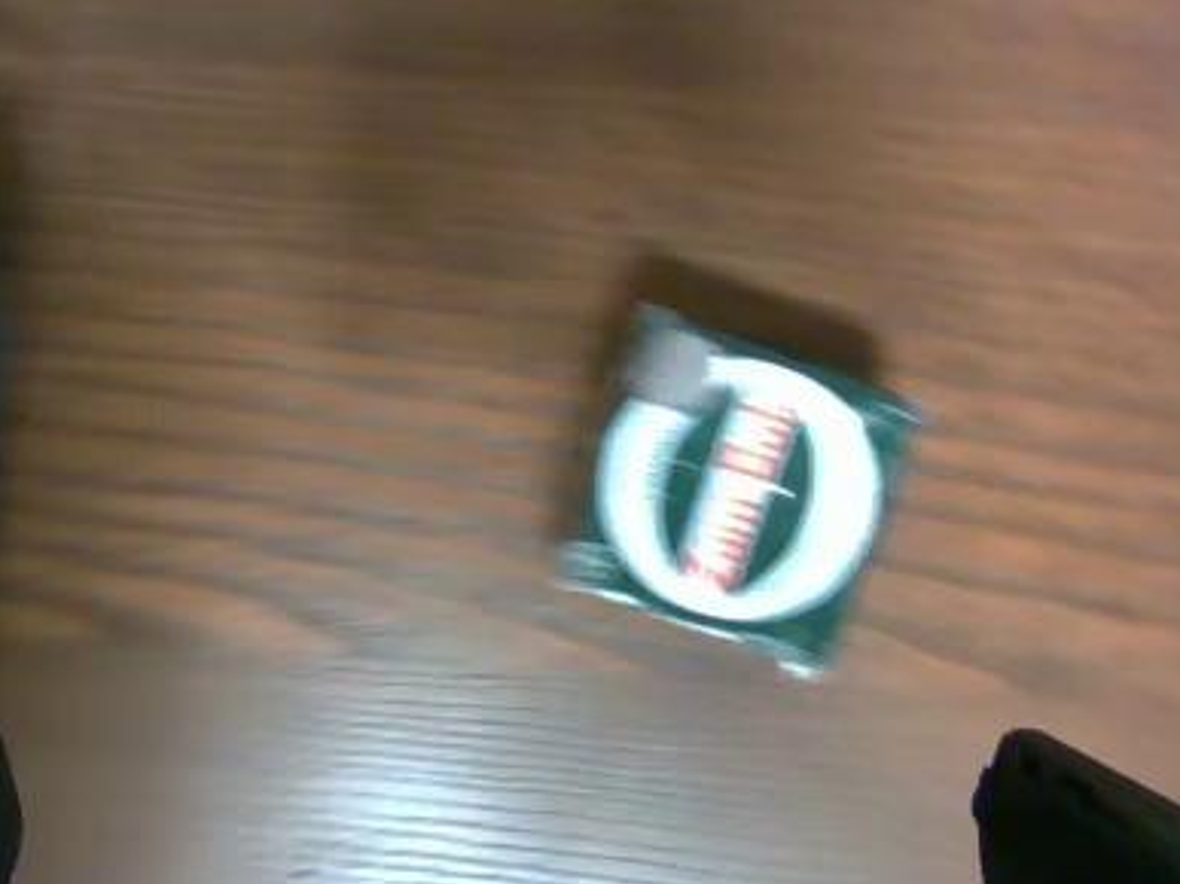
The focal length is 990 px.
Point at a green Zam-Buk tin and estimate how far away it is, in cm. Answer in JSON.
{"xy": [748, 443], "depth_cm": 21.1}
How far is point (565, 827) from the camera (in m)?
0.240
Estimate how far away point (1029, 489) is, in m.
0.236
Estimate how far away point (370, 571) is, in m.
0.241
